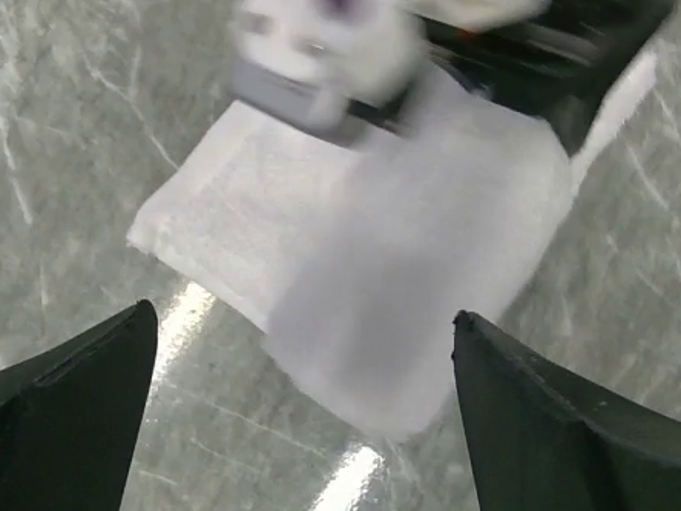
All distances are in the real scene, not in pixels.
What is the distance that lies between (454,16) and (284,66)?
0.163 ft

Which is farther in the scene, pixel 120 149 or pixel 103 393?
pixel 120 149

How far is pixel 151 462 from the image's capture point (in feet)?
1.035

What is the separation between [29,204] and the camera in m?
0.312

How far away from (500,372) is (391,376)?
205 millimetres

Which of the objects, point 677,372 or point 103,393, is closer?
point 103,393

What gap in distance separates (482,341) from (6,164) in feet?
0.935

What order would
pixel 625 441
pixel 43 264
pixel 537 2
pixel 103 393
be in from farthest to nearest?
pixel 43 264
pixel 537 2
pixel 103 393
pixel 625 441

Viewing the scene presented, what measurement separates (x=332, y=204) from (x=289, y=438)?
126 mm

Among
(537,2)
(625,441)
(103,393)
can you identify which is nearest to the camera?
(625,441)

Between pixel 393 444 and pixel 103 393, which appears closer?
pixel 103 393

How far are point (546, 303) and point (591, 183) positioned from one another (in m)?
0.070

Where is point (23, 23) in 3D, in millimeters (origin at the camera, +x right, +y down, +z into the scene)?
(-169, -123, 312)

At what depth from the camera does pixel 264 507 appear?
0.319 metres

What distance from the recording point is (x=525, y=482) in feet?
0.325

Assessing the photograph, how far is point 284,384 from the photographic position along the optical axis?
1.047 feet

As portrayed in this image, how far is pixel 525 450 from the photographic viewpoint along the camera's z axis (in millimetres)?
99

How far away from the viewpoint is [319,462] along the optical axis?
1.051 ft

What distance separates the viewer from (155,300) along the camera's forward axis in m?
0.315

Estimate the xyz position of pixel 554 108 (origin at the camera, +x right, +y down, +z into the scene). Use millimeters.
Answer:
(64, -44, 181)

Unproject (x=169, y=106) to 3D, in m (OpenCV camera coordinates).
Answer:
(-0.091, -0.079, 0.316)

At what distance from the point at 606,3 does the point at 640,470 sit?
16.1 centimetres

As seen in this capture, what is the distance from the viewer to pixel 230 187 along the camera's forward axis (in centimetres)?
31.7
